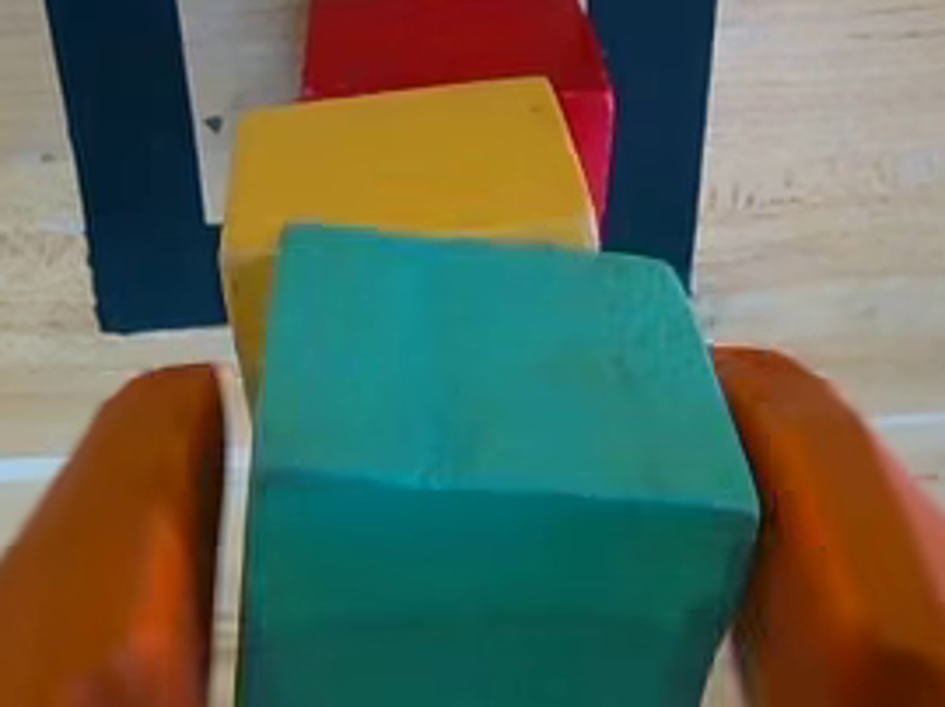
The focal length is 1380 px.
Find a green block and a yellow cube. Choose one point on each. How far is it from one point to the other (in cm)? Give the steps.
Green block: at (498, 505), depth ≈ 10.7 cm
Yellow cube: at (467, 162), depth ≈ 15.4 cm
Offset across the image ≈ 3.2 cm
Depth offset = 15.4 - 10.7 = 4.7 cm
Distance = √(offset across the image² + depth offset²) = √(3.2² + 4.7²) = 5.7 cm
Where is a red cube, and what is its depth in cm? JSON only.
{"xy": [372, 40], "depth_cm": 19.2}
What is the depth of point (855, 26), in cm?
21.2
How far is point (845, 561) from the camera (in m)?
0.10
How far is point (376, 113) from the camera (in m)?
0.16
